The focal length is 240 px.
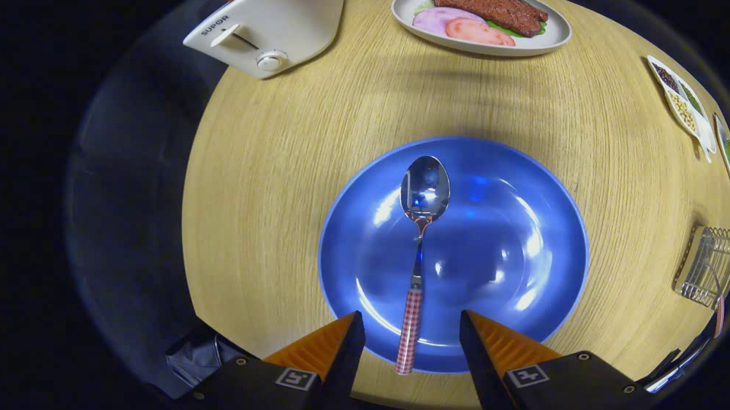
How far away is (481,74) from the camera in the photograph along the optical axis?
0.18 meters

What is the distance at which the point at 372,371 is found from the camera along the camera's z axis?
0.21m

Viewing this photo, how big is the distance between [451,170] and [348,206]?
0.288 ft

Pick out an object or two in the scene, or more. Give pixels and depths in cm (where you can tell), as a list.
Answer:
- white toaster (270,21)
- small divided dish (682,101)
- wire cutlery holder (707,265)
- blue plate (507,241): 16.0 cm
- round wooden bench (288,166): 25.4 cm
- red-checked handle (719,316)

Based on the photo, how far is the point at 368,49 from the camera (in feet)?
0.73

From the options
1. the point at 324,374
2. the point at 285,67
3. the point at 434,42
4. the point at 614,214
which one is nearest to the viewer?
the point at 324,374

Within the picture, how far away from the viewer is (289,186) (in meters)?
0.25

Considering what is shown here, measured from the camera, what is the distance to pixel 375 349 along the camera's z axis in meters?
0.18

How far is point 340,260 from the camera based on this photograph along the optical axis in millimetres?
204

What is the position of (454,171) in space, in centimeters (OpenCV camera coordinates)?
(6.8, -3.1, 17.3)

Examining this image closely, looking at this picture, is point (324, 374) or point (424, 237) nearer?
point (324, 374)

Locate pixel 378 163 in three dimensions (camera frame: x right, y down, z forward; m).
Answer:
(0.010, -0.036, 0.177)

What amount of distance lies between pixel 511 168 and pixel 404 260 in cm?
12.0

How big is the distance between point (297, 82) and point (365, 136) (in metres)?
0.14

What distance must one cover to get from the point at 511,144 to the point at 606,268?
163 millimetres

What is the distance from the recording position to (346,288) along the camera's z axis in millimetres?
206

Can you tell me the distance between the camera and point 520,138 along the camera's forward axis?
0.17 m

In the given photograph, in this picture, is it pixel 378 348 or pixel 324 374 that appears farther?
pixel 378 348
